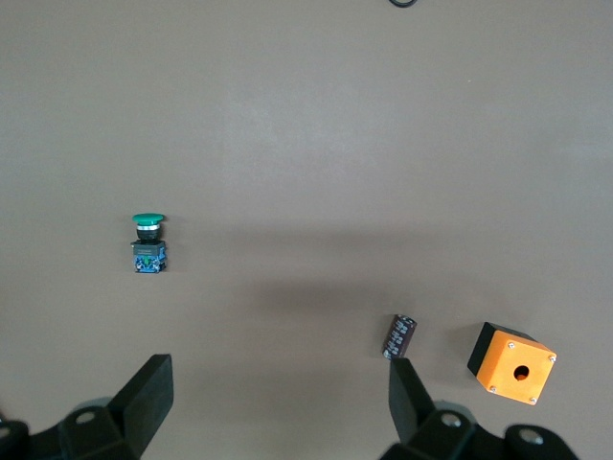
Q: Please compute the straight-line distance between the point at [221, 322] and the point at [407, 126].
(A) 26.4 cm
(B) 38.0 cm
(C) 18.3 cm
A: B
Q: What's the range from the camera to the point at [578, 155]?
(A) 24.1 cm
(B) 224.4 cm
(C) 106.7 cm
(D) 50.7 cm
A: D
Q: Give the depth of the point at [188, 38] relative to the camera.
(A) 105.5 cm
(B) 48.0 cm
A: B
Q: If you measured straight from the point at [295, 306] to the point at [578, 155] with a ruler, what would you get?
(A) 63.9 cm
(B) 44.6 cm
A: B
